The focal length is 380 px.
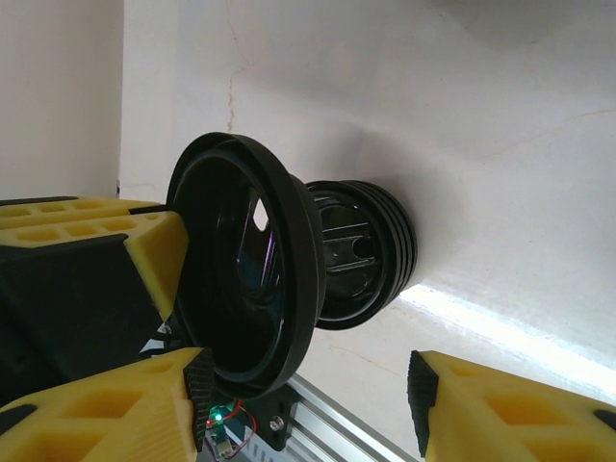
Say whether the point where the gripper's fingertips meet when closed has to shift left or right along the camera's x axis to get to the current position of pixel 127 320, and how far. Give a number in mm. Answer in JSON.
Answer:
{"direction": "left", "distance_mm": 60}

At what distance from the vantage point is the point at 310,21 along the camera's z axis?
27.4cm

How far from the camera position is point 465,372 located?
0.077m

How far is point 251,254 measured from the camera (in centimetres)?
15.8

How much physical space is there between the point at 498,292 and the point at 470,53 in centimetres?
13.8

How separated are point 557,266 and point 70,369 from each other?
8.87 inches

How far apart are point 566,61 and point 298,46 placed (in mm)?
175

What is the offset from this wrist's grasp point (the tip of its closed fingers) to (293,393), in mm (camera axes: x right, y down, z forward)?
(-13, 113, 246)

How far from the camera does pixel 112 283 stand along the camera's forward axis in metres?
0.116

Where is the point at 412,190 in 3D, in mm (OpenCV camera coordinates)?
(69, -27, 245)

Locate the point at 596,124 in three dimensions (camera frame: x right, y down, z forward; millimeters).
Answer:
(142, -52, 183)

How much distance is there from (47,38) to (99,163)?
0.160m

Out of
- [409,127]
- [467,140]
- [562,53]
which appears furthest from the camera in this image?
[409,127]

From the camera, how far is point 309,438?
342 mm

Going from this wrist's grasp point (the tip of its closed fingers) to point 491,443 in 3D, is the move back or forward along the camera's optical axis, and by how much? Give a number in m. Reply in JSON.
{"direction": "back", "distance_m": 0.038}

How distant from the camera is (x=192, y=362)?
81 mm

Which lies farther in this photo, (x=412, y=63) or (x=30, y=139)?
(x=30, y=139)

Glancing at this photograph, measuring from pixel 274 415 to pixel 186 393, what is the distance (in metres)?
0.312

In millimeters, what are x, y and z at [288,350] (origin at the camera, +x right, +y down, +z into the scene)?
(-5, 35, 111)

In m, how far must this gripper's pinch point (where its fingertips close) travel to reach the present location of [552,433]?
0.052

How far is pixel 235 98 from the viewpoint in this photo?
0.333 m

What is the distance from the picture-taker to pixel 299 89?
0.289m

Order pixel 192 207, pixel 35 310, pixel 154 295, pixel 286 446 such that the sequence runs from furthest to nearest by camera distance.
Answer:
pixel 286 446, pixel 192 207, pixel 154 295, pixel 35 310

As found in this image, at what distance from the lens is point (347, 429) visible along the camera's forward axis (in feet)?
1.023

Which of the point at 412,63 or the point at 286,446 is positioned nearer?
the point at 412,63

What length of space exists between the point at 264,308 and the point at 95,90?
488 millimetres
